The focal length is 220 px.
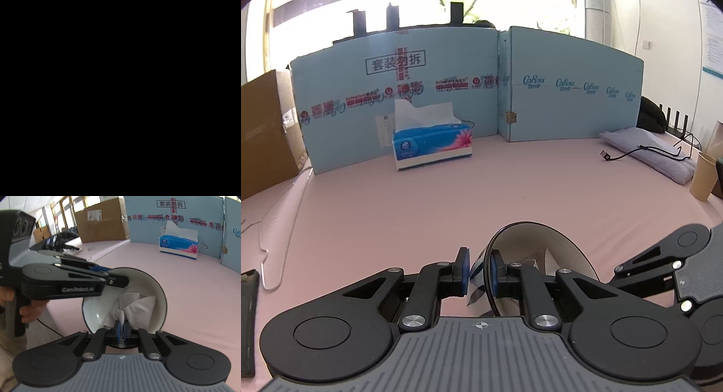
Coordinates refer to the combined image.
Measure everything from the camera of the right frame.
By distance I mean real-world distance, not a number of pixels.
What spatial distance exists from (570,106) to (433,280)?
55.8cm

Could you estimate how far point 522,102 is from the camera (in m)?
0.475

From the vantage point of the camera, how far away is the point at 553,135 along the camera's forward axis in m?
0.544

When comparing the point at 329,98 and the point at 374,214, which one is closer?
the point at 374,214

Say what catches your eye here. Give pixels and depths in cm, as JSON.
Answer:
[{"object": "pink counter", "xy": [422, 211], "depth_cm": 31.2}]

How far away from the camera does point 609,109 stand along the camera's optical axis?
54.0 centimetres

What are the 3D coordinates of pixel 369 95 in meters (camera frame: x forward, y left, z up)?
(0.398, 0.238, 0.229)

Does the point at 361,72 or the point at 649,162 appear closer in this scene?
the point at 361,72

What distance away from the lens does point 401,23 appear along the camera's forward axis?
0.405 m

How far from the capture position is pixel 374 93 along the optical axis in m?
0.401

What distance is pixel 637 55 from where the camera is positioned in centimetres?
143.5

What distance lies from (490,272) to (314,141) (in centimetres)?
49.3

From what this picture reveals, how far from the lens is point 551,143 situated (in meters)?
0.530

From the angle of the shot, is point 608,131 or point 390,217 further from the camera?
point 608,131

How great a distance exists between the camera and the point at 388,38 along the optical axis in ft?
1.141

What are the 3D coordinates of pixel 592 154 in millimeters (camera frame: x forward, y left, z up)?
(481, -262, 114)

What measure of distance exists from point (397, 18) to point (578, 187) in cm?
56.9

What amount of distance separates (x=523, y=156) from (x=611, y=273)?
0.309m
